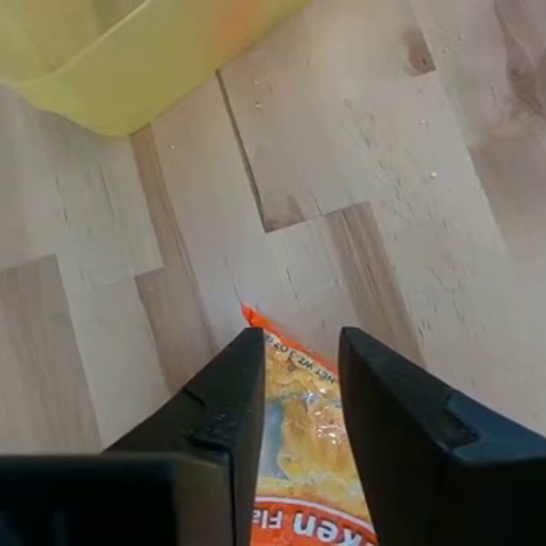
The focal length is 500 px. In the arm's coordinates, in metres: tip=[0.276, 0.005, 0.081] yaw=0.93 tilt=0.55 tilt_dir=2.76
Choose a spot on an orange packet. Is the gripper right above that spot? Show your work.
Orange packet: pixel (307, 433)
Going straight down, the gripper lands at: (324, 358)
Gap right in the image ≈ -0.006 m
Gap up in the image ≈ -0.023 m
Image right, in the arm's axes = (cos(yaw), sin(yaw)) = (cos(0.93), sin(0.93)) = (0.598, 0.802)
Image up, in the arm's axes = (-sin(yaw), cos(yaw)) = (-0.802, 0.598)
Move = gap right × image right + gap up × image up = -0.006 × (0.598, 0.802) + (-0.023) × (-0.802, 0.598) = (0.015, -0.019) m
New position = tip + move = (0.276, 0.005) + (0.015, -0.019) = (0.291, -0.014) m
Distance to move = √(0.015² + (-0.019)²) = 0.024 m
Lined up (within 0.02 m)? 0.024 ≥ 0.02, so no
